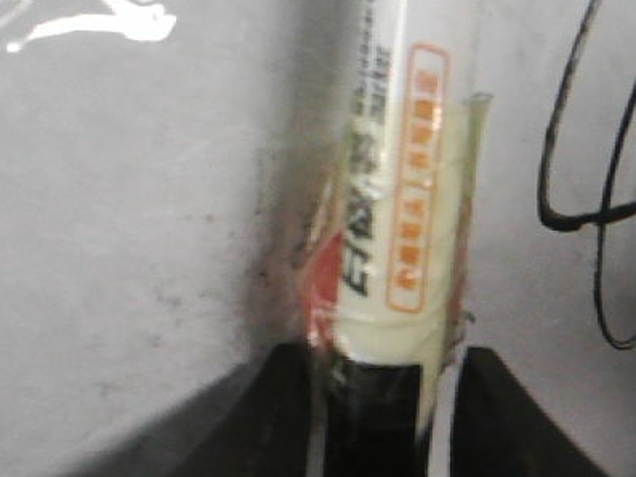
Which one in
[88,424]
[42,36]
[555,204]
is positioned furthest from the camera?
[555,204]

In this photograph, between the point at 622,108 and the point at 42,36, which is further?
the point at 622,108

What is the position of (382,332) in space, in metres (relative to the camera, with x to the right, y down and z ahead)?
(0.008, 0.012, 0.104)

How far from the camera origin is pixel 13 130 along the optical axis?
9.6cm

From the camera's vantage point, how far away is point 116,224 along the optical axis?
0.348 ft

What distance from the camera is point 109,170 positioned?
0.338ft

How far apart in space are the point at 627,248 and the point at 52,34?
4.92 inches

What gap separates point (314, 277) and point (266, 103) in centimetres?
2.5

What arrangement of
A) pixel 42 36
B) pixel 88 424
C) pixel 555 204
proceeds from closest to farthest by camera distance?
1. pixel 42 36
2. pixel 88 424
3. pixel 555 204

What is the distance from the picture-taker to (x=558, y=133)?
144 millimetres

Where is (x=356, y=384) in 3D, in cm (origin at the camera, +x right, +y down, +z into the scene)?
(0.5, 1.9, 10.7)

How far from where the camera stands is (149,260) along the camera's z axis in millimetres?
110

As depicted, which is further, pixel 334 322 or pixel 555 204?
pixel 555 204

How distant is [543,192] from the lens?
0.148 metres

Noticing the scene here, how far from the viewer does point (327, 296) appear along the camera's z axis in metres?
0.108

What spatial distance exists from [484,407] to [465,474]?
1.4cm

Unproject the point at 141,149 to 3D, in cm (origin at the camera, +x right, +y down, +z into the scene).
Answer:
(-2.3, -1.2, 10.4)

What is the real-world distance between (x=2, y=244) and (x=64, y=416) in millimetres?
27

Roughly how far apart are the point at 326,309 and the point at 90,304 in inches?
1.22

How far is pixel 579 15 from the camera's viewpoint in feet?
0.449

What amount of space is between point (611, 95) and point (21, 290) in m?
0.109

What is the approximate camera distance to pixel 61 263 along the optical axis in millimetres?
105

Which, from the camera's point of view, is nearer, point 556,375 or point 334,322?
point 334,322
